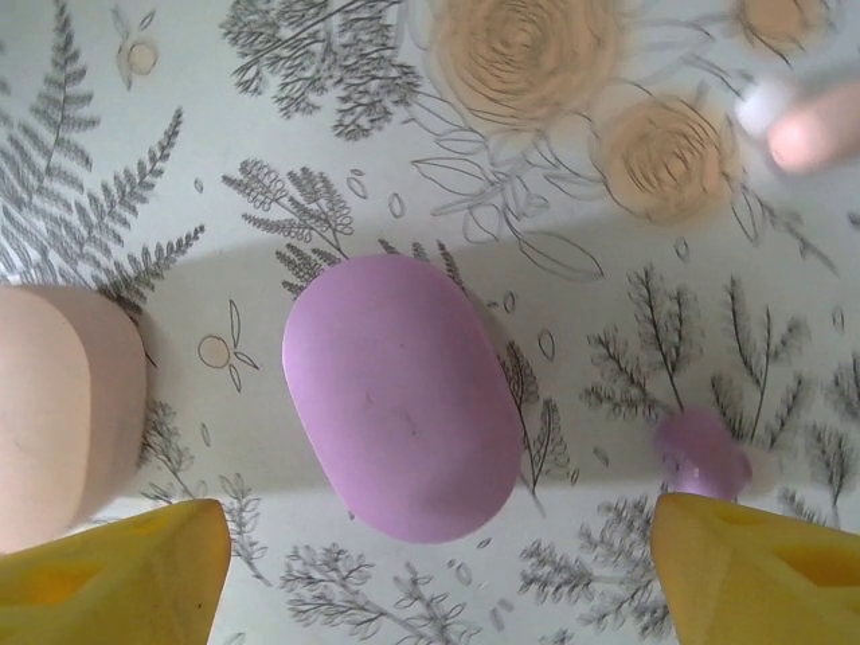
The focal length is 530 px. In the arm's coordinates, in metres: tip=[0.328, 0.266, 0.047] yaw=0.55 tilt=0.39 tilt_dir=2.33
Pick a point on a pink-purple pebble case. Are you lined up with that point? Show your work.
Pink-purple pebble case: at (402, 397)
Spot straight below the gripper: (443, 503)
Offset right in the picture ≈ -0.007 m
Offset up in the picture ≈ 0.021 m
Picture right, in the arm's axes = (cos(yaw), sin(yaw)) = (cos(0.55), sin(0.55)) = (0.853, 0.523)
Picture up, in the arm's axes = (-sin(yaw), cos(yaw)) = (-0.523, 0.853)
Move = offset right · picture right + offset up · picture up = -0.007 · (0.853, 0.523) + 0.021 · (-0.523, 0.853) = (-0.017, 0.014) m
Goal = tip + move = (0.328, 0.266) + (-0.017, 0.014) = (0.311, 0.280) m
Length of the move = √((-0.017)² + 0.014²) = 0.022 m
Lined up (within 0.02 m)? 0.022 ≥ 0.02, so no
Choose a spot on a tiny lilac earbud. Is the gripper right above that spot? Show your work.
Tiny lilac earbud: at (699, 452)
Spot straight below the gripper: (443, 503)
Offset right in the picture ≈ 0.052 m
Offset up in the picture ≈ 0.007 m
Picture right, in the arm's axes = (cos(yaw), sin(yaw)) = (cos(0.55), sin(0.55)) = (0.853, 0.523)
Picture up, in the arm's axes = (-sin(yaw), cos(yaw)) = (-0.523, 0.853)
Move = offset right · picture right + offset up · picture up = 0.052 · (0.853, 0.523) + 0.007 · (-0.523, 0.853) = (0.041, 0.033) m
Goal = tip + move = (0.328, 0.266) + (0.041, 0.033) = (0.369, 0.299) m
Length of the move = √(0.041² + 0.033²) = 0.053 m
Lined up (within 0.02 m)? 0.053 ≥ 0.02, so no
